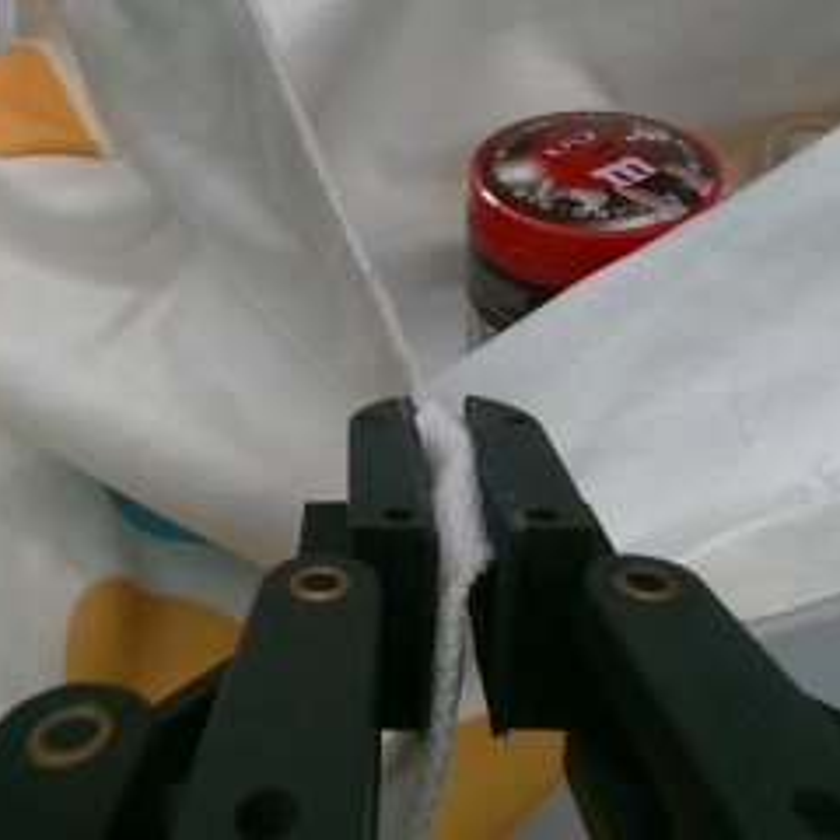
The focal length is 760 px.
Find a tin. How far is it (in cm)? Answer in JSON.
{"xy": [589, 201], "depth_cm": 18.3}
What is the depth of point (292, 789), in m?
0.049
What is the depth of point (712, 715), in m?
0.054
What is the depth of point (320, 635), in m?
0.065
